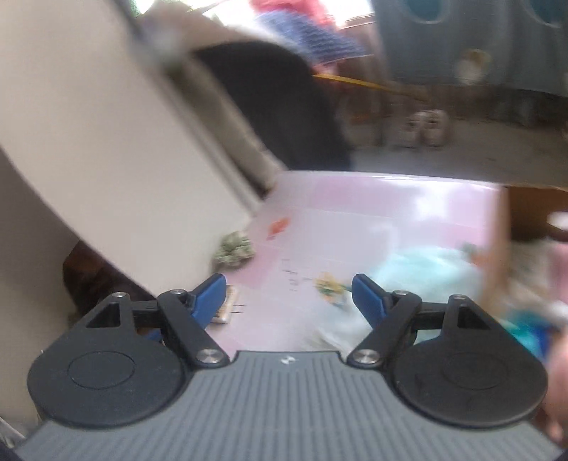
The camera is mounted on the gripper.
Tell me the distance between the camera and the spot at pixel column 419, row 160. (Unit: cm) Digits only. 114.8
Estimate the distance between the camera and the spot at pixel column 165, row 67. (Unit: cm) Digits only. 39.0
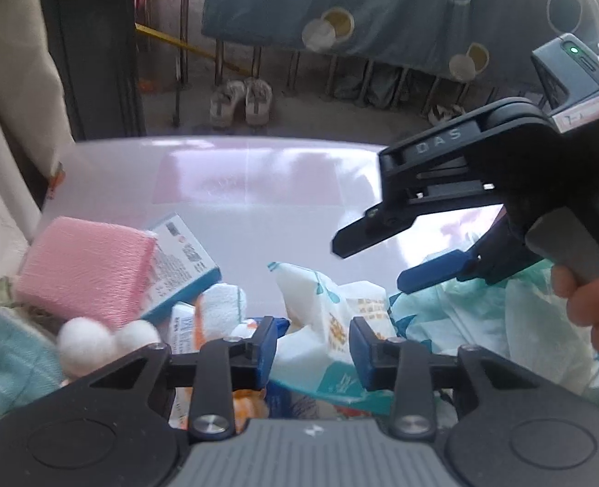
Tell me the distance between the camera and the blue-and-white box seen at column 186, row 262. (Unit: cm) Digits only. 26.4
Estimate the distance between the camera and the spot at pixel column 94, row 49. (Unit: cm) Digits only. 44.3
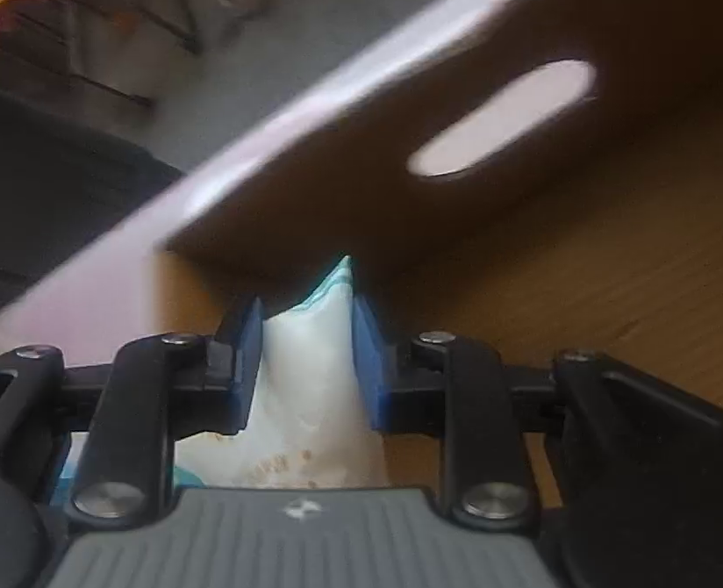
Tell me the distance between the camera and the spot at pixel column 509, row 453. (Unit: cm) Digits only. 7.1
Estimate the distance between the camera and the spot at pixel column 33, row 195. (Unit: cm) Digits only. 80.4
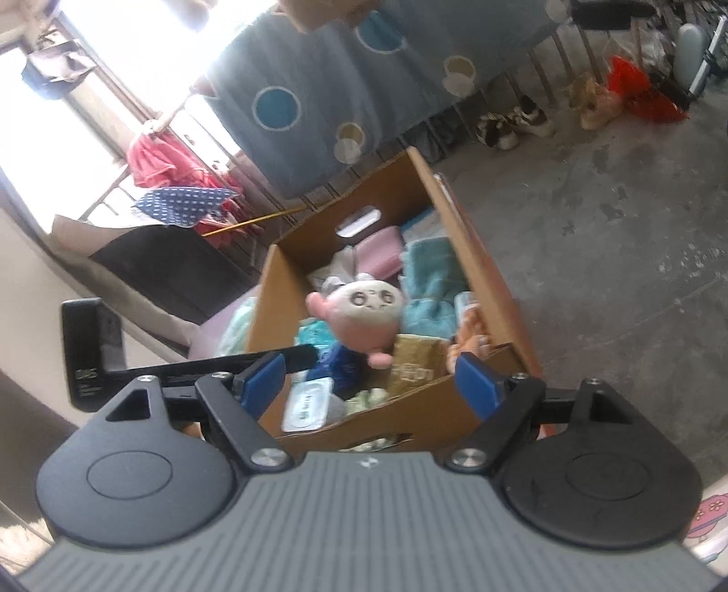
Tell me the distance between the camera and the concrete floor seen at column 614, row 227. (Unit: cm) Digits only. 81.0
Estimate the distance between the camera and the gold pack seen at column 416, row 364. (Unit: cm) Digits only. 31.7
